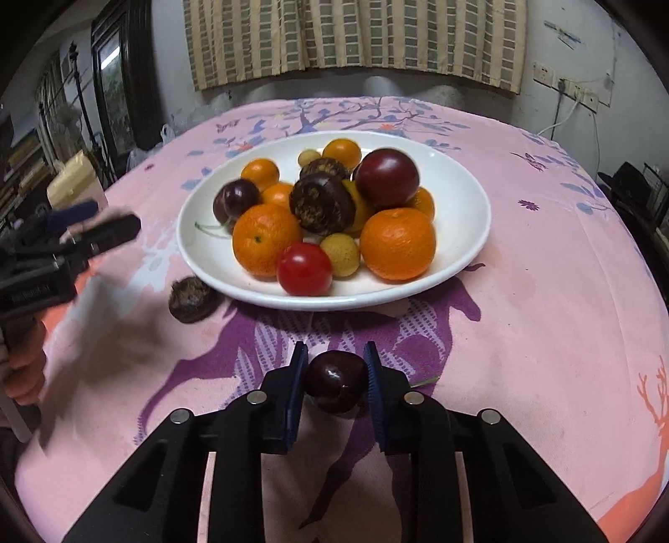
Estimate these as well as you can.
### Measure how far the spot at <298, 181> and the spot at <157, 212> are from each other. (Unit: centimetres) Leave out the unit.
22.5

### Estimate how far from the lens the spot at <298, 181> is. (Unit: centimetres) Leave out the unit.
14.3

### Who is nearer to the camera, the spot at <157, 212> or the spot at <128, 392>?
spot at <128, 392>

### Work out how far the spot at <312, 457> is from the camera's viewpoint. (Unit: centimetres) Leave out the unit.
10.2

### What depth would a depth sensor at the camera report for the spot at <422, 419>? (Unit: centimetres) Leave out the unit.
6.5

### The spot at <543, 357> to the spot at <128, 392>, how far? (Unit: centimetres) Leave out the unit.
26.9

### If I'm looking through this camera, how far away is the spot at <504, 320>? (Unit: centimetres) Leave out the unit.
13.8

